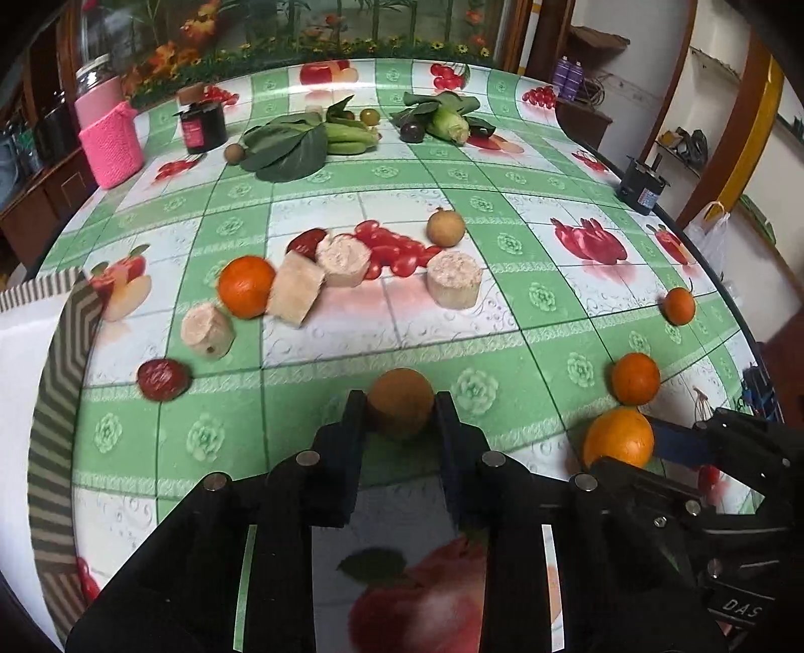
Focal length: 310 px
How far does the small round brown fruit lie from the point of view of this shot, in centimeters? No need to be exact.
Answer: Close to 11 cm.
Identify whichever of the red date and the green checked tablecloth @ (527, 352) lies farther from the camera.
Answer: The green checked tablecloth is farther.
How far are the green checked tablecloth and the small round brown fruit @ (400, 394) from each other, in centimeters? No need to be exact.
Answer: approx 8 cm
